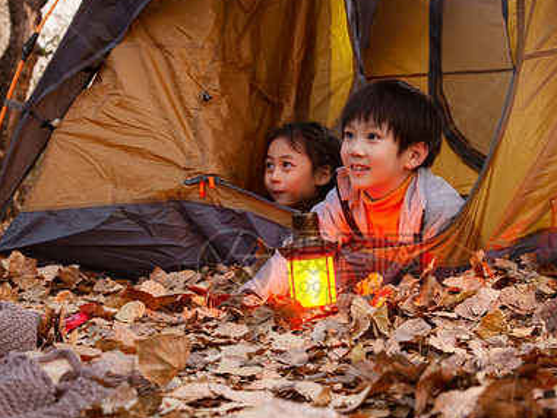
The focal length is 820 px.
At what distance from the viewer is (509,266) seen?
2.89 meters

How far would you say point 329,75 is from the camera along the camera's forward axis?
13.7ft

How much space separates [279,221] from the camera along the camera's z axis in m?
3.48

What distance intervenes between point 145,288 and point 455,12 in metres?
2.56

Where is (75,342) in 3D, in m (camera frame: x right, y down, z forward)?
(-0.54, 0.36, 2.16)

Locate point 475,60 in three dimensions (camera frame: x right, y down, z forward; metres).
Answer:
(1.08, -0.81, 4.49)

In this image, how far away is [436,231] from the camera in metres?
3.14

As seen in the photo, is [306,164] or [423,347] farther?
[306,164]

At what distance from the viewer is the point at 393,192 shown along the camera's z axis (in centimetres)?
325

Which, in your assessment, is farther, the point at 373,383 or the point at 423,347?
the point at 423,347

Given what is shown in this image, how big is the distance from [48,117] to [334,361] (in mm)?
2112

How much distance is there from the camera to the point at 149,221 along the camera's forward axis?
11.2 ft

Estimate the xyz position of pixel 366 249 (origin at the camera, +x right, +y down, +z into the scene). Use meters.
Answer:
(0.33, 0.15, 3.04)

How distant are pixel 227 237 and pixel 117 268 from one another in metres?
0.47

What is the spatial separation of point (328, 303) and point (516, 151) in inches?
38.8

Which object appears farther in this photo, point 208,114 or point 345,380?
point 208,114

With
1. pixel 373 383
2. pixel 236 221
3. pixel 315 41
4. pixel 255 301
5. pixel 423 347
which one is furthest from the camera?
pixel 315 41

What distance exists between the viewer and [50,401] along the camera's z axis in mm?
1575

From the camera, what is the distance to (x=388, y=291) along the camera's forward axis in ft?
9.03

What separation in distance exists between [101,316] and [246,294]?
1.65 ft

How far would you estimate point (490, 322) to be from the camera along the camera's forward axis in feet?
7.05

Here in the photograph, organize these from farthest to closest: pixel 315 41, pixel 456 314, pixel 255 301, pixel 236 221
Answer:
pixel 315 41 > pixel 236 221 > pixel 255 301 > pixel 456 314

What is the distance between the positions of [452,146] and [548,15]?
1.37 meters
